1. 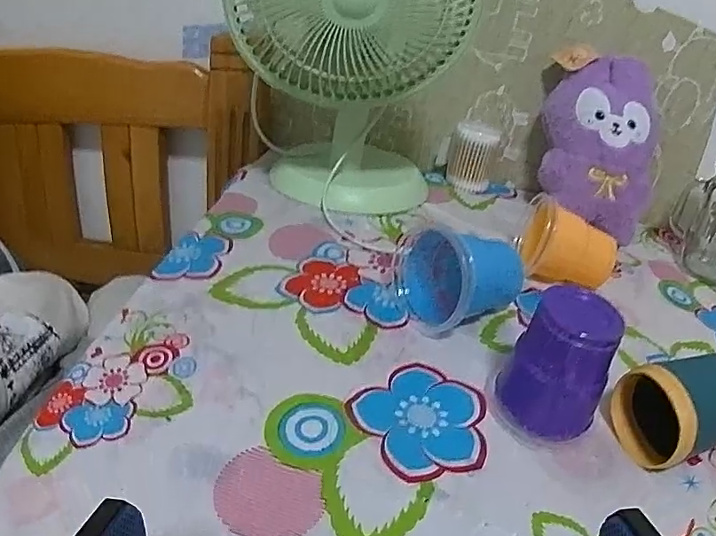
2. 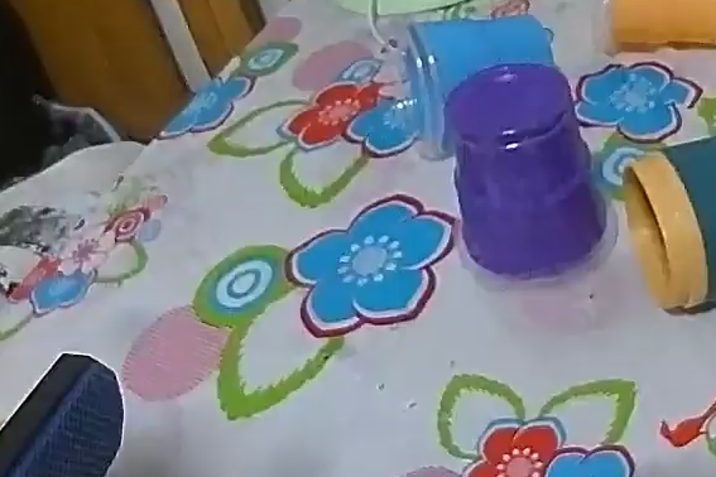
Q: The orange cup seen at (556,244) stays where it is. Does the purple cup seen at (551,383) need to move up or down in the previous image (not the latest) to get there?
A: Up
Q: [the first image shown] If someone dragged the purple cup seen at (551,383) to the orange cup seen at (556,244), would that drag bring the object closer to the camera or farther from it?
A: Farther
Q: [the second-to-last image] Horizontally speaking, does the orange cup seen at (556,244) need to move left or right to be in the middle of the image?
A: Left
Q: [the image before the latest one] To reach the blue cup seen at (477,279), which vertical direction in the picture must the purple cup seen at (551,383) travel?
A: Up
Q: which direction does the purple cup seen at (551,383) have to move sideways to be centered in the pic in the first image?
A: Left
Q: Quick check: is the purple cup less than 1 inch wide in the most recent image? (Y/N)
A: N
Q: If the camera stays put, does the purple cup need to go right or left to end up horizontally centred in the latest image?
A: Left
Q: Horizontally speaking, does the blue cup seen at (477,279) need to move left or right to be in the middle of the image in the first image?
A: Left
